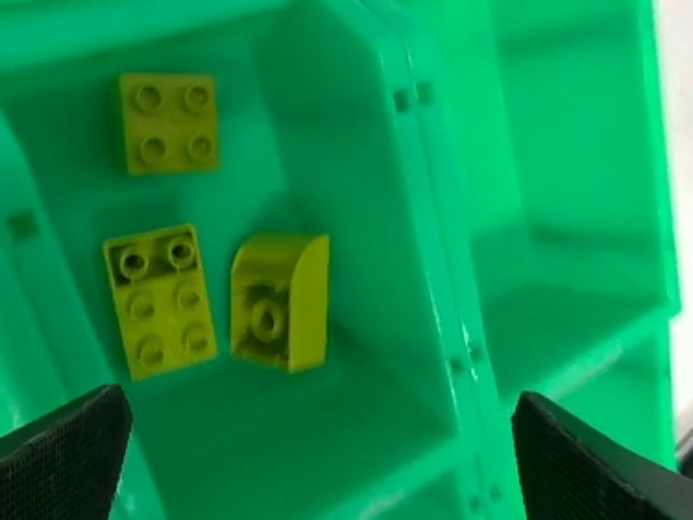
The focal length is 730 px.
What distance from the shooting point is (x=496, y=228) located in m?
0.349

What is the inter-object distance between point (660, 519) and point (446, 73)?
0.862ft

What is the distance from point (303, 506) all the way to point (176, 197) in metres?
0.116

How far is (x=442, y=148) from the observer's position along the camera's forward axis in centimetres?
22.6

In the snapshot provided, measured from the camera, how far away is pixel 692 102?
1.409ft

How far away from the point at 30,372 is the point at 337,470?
112 mm

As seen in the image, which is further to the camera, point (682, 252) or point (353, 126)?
point (682, 252)

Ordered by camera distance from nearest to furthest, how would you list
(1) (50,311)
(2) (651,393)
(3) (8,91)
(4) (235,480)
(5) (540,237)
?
(1) (50,311) < (3) (8,91) < (4) (235,480) < (2) (651,393) < (5) (540,237)

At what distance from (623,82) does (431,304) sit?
5.12 inches

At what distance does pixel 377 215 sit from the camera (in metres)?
0.240

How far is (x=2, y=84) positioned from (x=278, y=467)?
0.150m

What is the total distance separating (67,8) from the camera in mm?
202

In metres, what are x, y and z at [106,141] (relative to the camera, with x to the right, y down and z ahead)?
(-0.080, -0.039, 0.244)

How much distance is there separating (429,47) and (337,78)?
3.1 cm

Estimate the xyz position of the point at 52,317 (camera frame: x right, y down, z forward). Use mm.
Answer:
(-69, 14, 169)

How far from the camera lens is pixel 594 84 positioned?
300 millimetres

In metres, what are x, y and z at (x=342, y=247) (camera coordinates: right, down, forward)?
(-0.001, -0.004, 0.267)

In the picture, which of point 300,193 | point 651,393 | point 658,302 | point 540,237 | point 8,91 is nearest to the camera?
point 8,91

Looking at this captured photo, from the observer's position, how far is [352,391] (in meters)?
0.289

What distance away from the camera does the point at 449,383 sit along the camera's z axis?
0.240 meters

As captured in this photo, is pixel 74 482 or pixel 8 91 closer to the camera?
pixel 74 482

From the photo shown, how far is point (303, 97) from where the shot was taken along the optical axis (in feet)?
0.823

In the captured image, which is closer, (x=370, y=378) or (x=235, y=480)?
(x=235, y=480)
